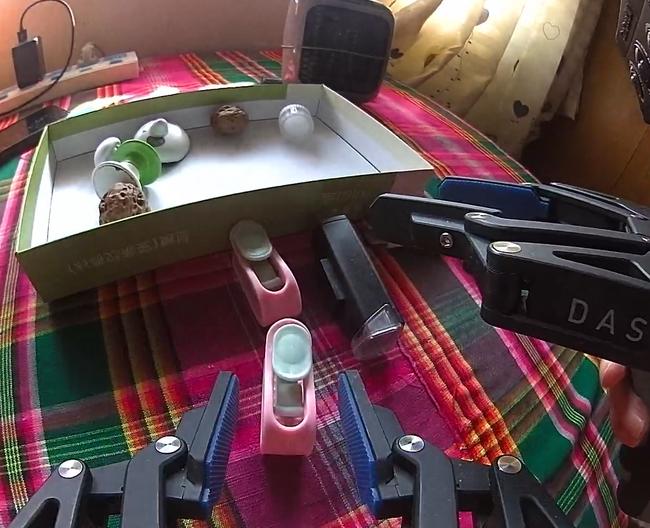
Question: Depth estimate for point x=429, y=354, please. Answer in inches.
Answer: 6.1 inches

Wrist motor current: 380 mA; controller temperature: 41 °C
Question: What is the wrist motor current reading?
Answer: The wrist motor current is 380 mA.

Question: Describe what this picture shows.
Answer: Two pink objects and a dark one stand on a colourful plaid cloth in front of a shallow open box holding a few small items, with one black gripper in the foreground and another reaching in from the right.

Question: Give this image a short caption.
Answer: Grippers over a plaid-covered table

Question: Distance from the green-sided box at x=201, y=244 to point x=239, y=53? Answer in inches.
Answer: 18.6 inches

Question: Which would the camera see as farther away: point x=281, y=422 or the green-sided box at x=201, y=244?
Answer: The green-sided box at x=201, y=244

